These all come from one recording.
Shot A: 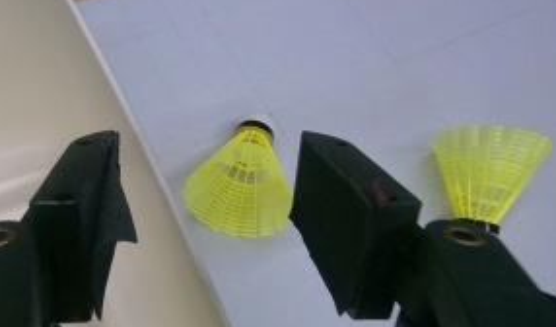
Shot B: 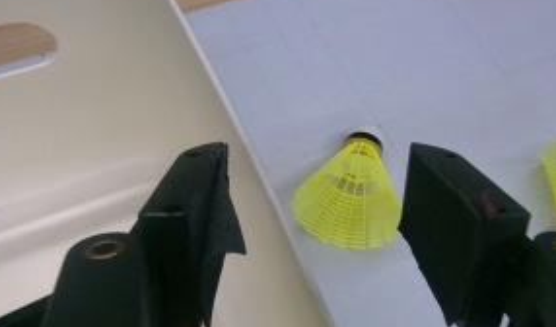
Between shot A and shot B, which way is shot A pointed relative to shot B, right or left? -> Right.
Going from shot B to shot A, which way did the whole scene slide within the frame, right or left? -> Left.
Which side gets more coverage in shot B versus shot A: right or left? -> Left.
